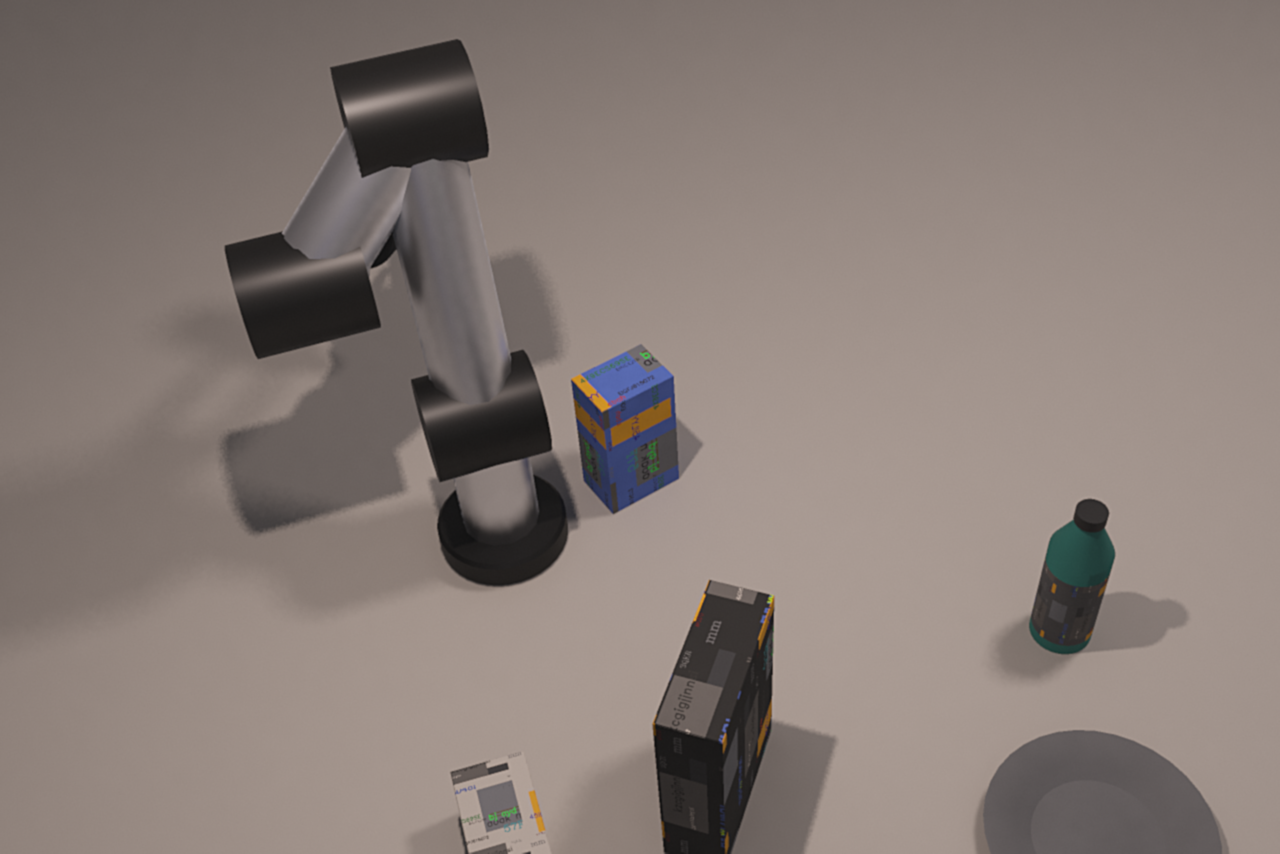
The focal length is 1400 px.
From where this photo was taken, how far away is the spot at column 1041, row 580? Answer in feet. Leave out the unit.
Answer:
4.5
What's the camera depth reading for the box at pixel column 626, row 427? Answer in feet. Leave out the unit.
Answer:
4.8
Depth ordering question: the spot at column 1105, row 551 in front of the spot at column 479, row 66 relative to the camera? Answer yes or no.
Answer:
Yes.
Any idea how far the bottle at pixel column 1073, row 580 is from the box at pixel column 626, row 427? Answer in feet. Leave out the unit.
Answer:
1.6
